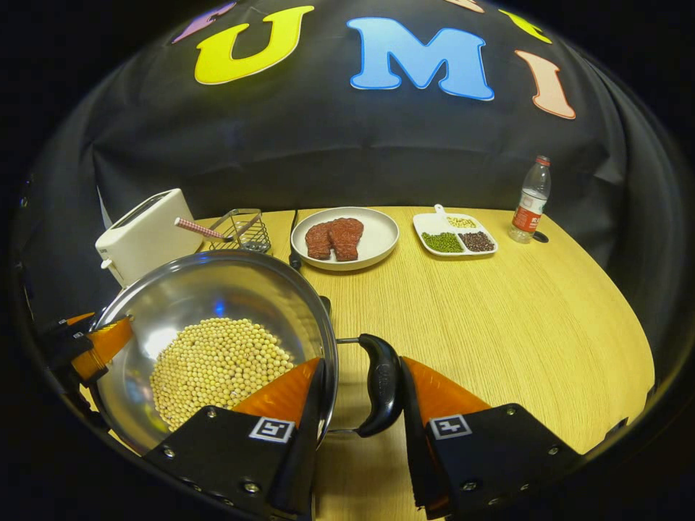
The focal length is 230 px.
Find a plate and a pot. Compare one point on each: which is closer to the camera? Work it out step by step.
Plate: at (382, 232), depth ≈ 47.4 cm
Pot: at (234, 284), depth ≈ 22.8 cm
Compare the depths: 22.8 < 47.4
Closer: pot
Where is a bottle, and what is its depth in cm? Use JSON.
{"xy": [537, 183], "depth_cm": 35.1}
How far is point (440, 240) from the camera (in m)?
0.440
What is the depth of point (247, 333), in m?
0.216
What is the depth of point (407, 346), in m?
0.275
